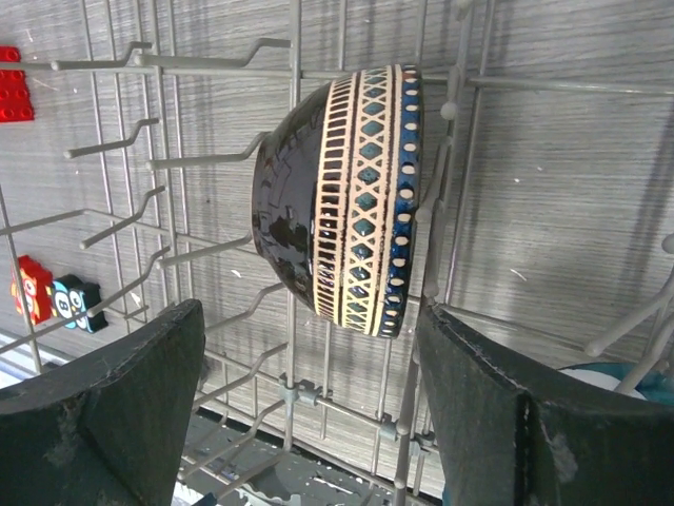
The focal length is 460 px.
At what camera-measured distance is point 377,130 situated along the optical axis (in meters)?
0.148

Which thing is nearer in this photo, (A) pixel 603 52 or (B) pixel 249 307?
(A) pixel 603 52

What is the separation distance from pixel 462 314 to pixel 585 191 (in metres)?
0.093

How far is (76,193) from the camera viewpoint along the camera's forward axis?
0.416 metres

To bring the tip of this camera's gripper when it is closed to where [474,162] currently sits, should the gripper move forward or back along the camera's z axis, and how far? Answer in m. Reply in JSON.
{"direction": "forward", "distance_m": 0.094}

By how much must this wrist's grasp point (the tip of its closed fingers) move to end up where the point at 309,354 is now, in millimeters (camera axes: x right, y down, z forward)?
(-12, 56, 189)

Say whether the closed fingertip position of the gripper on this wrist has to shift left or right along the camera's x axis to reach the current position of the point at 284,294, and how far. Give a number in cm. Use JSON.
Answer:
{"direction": "left", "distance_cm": 2.9}

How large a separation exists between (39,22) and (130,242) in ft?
0.646

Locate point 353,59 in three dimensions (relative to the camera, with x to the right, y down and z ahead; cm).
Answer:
(0.9, -10.8, 25.6)

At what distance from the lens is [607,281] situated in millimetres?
230

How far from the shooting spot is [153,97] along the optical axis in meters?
0.336

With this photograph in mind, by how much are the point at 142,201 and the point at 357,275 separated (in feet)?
0.744

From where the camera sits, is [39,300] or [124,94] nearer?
[124,94]

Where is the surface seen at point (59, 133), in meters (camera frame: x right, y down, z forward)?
(-0.252, -0.108, 0.401)

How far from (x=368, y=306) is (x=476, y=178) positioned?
11.7 cm

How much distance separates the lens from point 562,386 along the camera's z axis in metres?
0.082

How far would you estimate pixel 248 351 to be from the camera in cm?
37.0

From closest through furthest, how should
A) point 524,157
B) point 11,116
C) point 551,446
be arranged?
point 551,446 < point 524,157 < point 11,116

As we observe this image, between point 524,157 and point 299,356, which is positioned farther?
point 299,356

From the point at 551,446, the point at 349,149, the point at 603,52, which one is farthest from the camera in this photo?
the point at 603,52

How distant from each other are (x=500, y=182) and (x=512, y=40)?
6.7 cm

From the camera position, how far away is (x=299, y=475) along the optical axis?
1.259ft

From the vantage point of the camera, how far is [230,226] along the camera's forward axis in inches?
13.29

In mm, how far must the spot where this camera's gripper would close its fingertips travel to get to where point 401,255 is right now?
36

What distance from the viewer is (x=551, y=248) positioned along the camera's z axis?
238mm

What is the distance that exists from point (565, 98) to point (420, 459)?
0.793 feet

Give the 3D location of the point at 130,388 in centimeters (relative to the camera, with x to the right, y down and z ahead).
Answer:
(-4.1, 2.7, 8.8)
